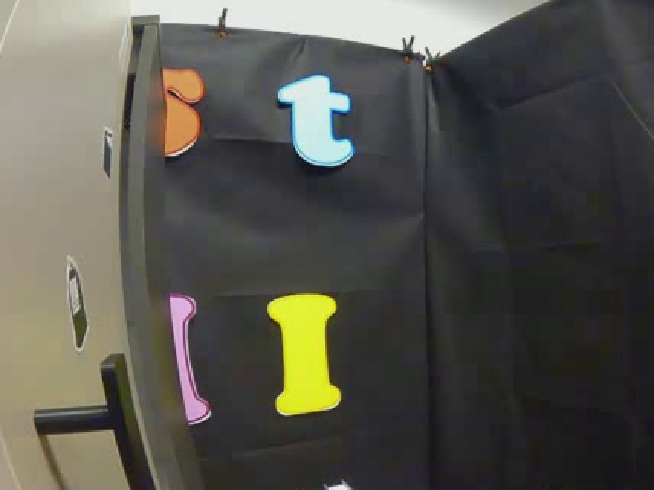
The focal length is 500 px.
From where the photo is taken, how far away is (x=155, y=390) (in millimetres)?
417

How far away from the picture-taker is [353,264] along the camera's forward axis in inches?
44.91

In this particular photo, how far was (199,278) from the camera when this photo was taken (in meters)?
1.003

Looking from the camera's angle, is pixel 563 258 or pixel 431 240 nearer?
pixel 563 258

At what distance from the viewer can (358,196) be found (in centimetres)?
116.8

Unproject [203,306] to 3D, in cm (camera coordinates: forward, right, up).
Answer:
(99.9, -26.0, -14.0)

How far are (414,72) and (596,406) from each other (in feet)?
3.475

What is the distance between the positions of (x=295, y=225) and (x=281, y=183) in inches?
4.35

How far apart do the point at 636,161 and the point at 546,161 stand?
0.211 meters

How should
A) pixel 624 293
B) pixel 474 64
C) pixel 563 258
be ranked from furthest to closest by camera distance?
pixel 474 64 → pixel 563 258 → pixel 624 293

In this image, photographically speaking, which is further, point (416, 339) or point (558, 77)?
point (416, 339)

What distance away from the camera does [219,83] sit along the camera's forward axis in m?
1.063

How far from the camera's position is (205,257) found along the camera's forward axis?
3.321 ft

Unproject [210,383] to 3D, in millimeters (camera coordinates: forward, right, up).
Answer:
(982, -256, -325)

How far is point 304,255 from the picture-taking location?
110.0cm

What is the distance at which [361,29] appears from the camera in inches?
51.67

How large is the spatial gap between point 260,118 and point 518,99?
57.6cm

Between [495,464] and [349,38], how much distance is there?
1.311m

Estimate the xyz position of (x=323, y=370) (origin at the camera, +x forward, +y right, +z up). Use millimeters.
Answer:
(1082, -14, -321)

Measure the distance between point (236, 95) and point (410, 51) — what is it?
1.813 ft

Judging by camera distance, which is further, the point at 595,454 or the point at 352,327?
the point at 352,327

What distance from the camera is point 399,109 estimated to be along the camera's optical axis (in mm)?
1247

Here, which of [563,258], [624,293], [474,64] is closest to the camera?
[624,293]
